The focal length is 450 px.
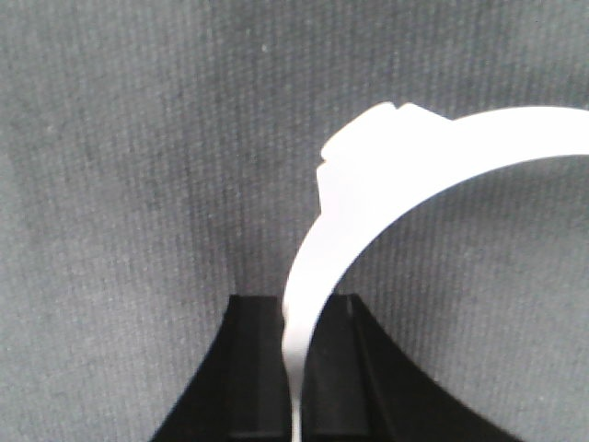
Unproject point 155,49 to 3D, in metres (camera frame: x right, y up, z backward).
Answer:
(-0.034, 0.039, -0.113)

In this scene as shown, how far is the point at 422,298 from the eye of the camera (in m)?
0.132

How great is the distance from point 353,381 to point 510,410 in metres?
0.087

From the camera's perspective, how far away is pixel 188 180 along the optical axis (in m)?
0.124

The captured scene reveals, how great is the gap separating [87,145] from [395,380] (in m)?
0.097

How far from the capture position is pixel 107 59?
115 mm

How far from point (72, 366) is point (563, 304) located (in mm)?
150

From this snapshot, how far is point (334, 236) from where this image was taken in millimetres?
100

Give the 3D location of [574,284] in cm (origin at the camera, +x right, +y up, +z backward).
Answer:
(7.7, -2.2, -12.6)

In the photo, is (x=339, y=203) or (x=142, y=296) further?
(x=142, y=296)

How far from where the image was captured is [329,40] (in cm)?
10.9

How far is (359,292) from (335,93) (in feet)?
0.190

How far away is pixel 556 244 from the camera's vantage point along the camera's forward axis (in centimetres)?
12.3

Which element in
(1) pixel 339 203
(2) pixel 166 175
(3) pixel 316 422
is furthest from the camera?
(2) pixel 166 175

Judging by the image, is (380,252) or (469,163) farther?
(380,252)

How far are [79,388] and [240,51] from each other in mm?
119

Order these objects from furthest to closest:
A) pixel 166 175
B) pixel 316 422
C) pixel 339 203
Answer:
pixel 166 175
pixel 339 203
pixel 316 422

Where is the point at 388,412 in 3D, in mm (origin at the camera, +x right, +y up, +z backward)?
(14, -31, -68)

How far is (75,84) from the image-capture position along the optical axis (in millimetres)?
117

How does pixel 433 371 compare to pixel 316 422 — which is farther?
pixel 433 371

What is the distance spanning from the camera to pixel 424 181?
90 millimetres

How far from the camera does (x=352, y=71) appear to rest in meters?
0.111

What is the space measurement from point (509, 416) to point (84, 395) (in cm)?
13.6
